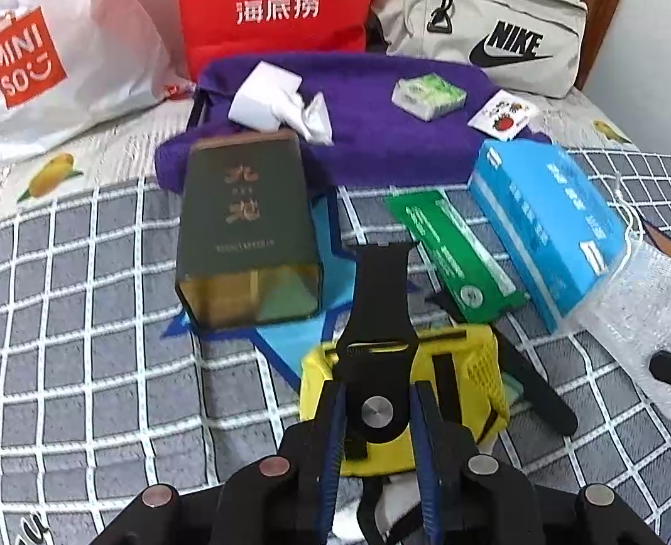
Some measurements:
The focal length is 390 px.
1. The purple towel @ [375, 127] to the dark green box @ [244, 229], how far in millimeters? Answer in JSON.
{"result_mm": 222}
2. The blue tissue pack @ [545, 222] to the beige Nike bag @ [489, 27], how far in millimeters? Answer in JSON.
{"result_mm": 340}
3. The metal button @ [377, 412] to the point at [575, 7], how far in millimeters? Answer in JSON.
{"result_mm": 659}
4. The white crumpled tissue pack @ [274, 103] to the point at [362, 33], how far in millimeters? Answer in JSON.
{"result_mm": 211}
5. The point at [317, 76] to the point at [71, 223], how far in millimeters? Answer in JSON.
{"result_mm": 311}
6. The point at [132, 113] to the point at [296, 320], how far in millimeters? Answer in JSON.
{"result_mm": 339}
